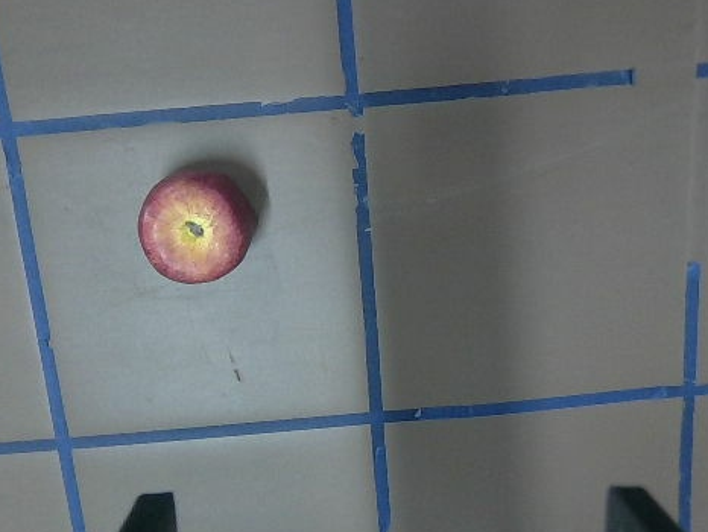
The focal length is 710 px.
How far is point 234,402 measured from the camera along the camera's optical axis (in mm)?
557

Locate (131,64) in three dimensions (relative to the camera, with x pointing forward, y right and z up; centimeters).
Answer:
(47.7, -15.1, 13.7)

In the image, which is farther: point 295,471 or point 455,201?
point 295,471

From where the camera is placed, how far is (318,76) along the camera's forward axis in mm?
484

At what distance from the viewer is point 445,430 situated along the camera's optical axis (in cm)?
57.0

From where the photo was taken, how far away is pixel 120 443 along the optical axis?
1.856 ft

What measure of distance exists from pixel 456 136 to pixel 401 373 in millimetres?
186

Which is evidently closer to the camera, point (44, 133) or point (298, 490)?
point (44, 133)

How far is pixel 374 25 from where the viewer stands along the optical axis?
0.474 metres

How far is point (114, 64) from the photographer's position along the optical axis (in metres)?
0.477

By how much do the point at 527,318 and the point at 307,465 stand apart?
0.211 m

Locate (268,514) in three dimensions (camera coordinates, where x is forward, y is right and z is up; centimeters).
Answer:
(58.8, -7.1, -20.4)

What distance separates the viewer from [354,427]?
1.861 ft

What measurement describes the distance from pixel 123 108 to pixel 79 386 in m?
0.219

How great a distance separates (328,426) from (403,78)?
0.898ft

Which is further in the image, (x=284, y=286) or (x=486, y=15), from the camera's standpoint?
(x=284, y=286)

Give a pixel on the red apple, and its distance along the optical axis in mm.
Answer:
[196, 227], 454 mm

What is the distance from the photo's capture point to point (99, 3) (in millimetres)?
464
